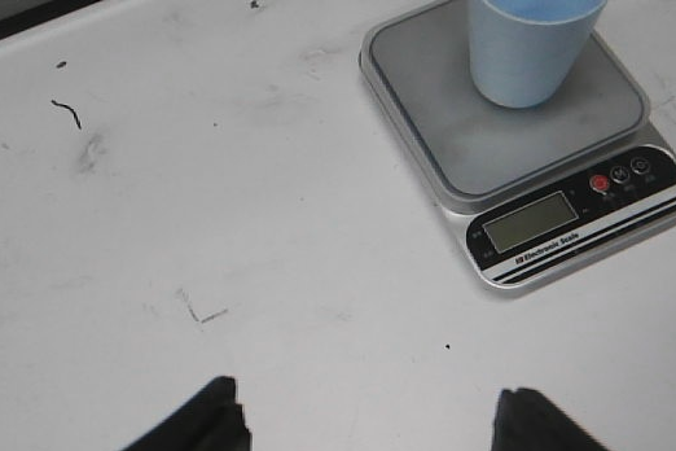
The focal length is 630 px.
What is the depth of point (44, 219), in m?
0.416
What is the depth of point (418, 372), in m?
0.368
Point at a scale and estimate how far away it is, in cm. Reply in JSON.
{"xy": [544, 188], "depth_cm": 38.8}
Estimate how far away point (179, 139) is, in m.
0.437
